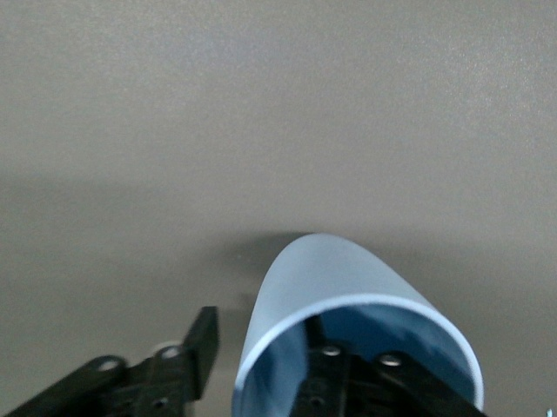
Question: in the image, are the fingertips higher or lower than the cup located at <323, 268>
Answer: lower

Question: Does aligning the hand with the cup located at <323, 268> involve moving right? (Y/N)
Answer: Y

